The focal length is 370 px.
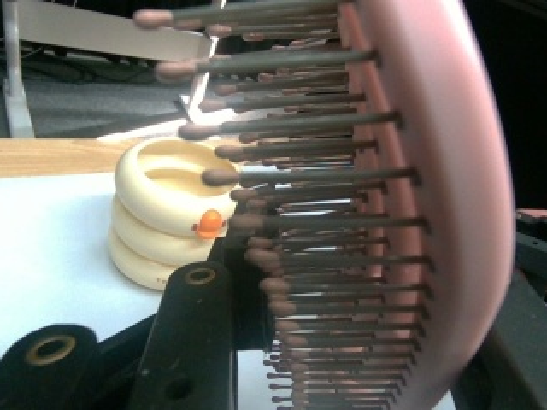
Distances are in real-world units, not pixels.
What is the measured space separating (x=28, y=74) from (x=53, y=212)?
67.29 inches

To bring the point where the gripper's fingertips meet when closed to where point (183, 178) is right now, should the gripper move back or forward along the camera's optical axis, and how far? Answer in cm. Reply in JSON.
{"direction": "forward", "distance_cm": 21.2}

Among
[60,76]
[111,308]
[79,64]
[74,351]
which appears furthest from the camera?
[79,64]

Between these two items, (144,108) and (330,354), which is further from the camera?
(144,108)

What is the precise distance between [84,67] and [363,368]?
7.218 ft

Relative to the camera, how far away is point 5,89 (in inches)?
58.06

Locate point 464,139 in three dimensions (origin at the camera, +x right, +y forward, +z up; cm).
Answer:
(2.4, 4.6, 0.8)

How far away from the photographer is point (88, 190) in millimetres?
377

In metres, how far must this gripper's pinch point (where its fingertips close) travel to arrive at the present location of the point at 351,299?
0.05

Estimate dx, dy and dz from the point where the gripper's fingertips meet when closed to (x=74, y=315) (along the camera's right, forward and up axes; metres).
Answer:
(-0.159, 0.161, -0.072)

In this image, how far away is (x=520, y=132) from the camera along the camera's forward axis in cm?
99.8

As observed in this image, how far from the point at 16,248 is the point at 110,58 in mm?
2073

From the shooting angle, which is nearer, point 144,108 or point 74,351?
point 74,351

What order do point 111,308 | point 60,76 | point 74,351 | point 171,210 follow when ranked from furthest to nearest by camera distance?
1. point 60,76
2. point 111,308
3. point 171,210
4. point 74,351

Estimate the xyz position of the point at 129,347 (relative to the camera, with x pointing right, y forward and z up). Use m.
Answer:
(-0.026, 0.068, -0.026)

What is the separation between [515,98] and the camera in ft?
3.29

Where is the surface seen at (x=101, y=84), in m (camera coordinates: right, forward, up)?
(-0.835, 1.840, 0.588)

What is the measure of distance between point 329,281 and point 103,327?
0.838ft

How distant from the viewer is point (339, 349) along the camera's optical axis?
75 mm

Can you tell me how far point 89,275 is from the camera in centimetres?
30.3

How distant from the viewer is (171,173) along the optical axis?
31.9 centimetres

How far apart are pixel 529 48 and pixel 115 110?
1.59 meters

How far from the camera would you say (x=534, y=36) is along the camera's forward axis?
95.4 cm

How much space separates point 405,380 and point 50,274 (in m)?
0.30

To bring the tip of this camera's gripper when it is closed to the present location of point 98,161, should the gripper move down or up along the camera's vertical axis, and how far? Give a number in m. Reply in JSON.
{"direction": "up", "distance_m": 0.059}

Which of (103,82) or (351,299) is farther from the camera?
(103,82)

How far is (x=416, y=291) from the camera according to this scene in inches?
2.39
